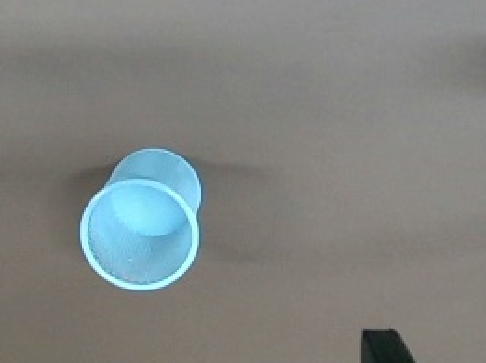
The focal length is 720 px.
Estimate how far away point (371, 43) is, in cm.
60.4
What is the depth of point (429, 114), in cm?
61.4
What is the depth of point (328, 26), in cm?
60.3
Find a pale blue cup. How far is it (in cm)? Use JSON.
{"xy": [142, 237], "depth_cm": 62.2}
